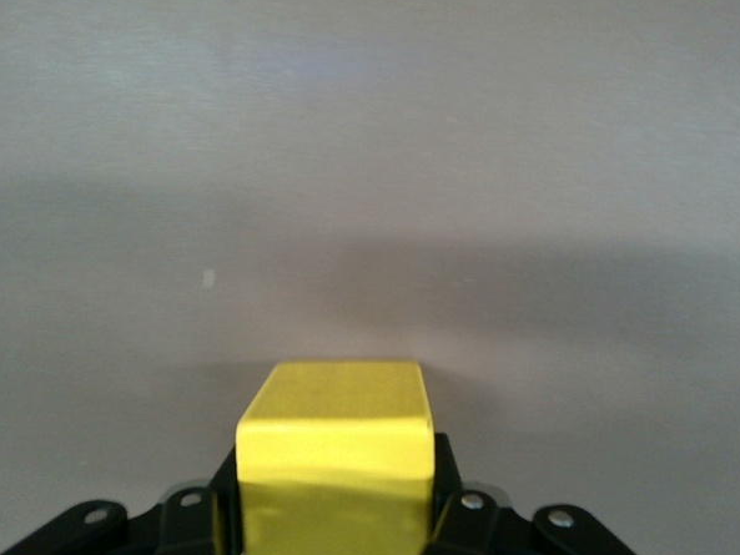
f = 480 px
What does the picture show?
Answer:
A yellow block sits between the black jaws of a gripper, above a plain grey surface.
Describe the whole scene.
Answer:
A bright yellow block with rounded edges is between two black gripper fingers at the bottom of the view. Behind it is a plain grey surface with soft shadows and a small pale mark. Nothing else is on the surface.
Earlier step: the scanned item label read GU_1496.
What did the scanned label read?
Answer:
The scanned label read GU_1496.
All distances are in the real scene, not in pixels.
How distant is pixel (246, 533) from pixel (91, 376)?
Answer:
0.087 meters
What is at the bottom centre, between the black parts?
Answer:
A yellow block
